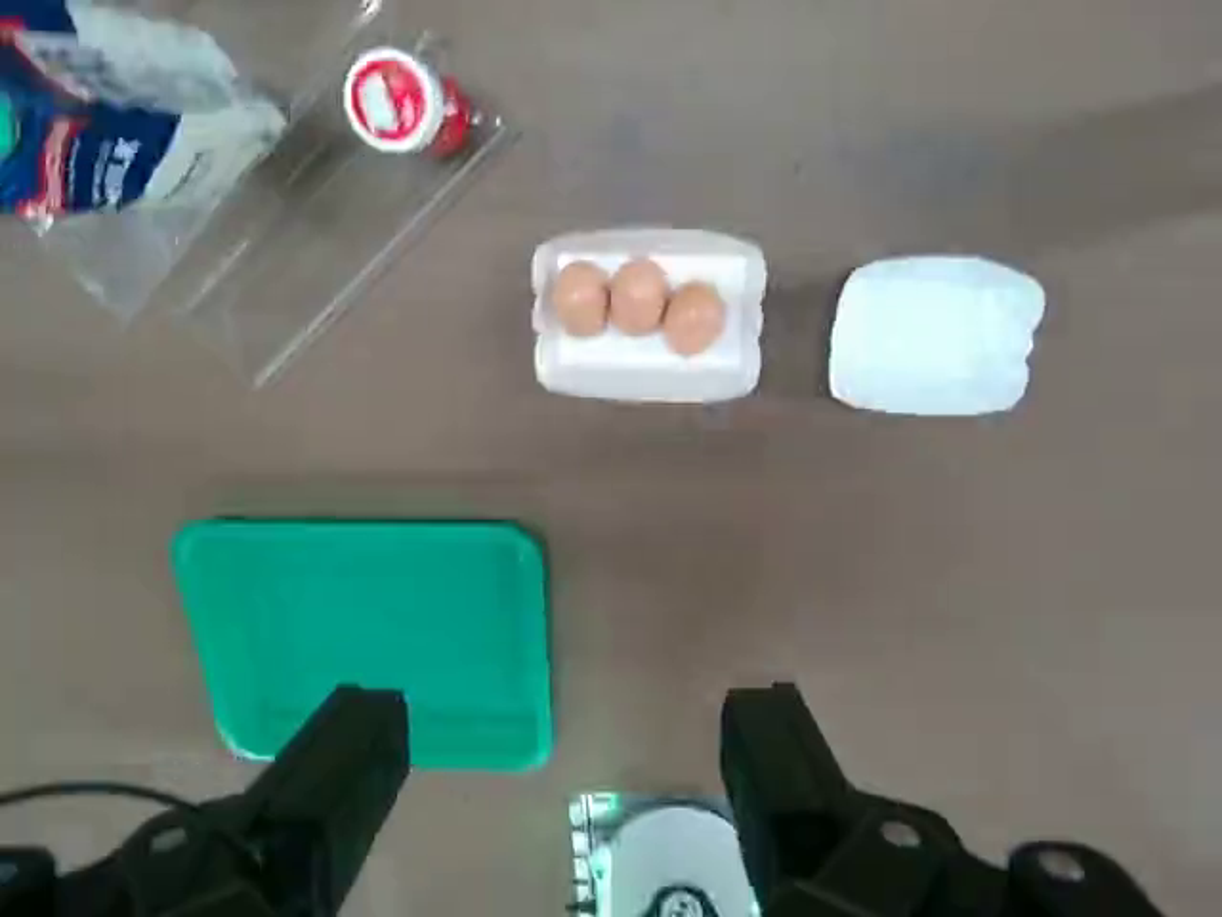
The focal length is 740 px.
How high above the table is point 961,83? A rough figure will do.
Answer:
It's 0cm up.
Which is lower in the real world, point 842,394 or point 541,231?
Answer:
It's point 541,231.
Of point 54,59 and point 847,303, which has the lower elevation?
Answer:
It's point 847,303.
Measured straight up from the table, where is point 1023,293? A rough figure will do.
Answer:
It's 3cm up.
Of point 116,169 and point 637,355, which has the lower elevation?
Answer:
Point 637,355 is lower.
